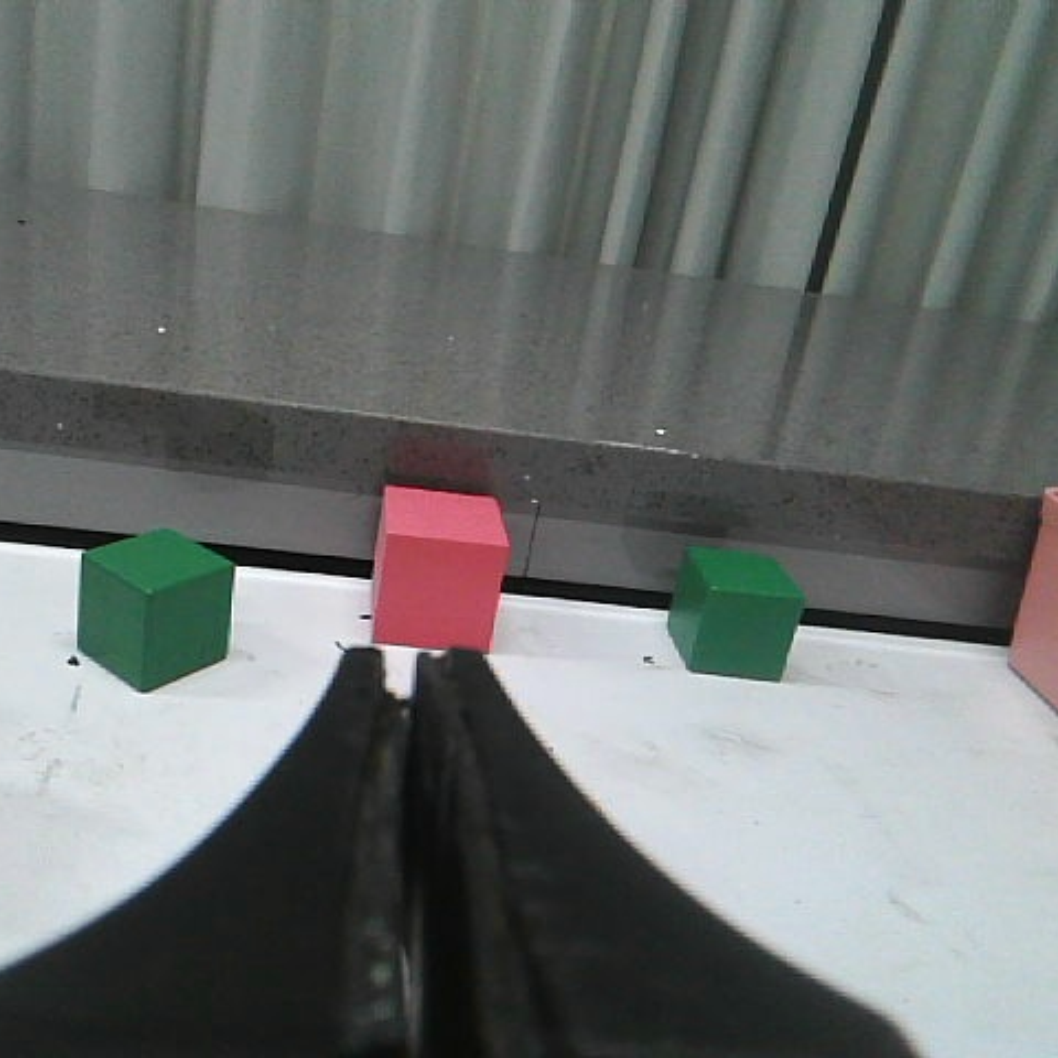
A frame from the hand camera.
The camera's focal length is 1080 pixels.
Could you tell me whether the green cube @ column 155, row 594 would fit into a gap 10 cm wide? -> yes
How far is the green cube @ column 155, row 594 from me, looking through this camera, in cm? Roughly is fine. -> 45
